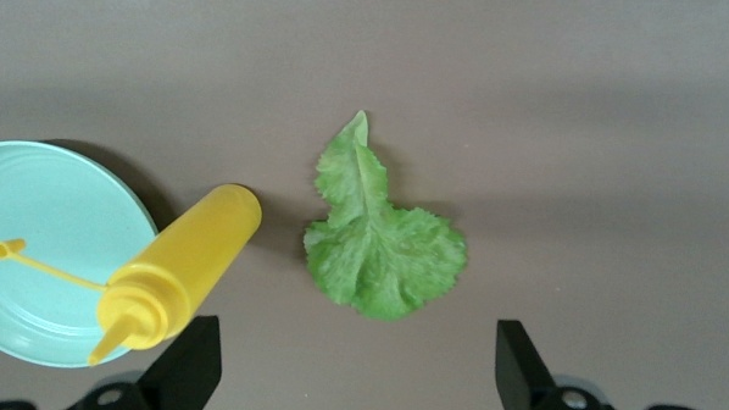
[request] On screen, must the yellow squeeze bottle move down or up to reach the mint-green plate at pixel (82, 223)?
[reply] up
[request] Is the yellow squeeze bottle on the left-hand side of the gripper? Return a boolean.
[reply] true
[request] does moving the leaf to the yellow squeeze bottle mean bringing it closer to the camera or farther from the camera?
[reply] closer
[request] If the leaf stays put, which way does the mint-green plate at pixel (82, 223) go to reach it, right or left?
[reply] right
